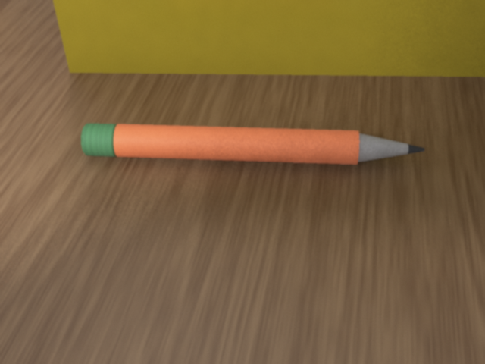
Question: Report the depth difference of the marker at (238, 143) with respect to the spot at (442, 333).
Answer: 59 mm

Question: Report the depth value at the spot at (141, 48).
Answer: 319 mm

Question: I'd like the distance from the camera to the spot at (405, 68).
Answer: 318 mm

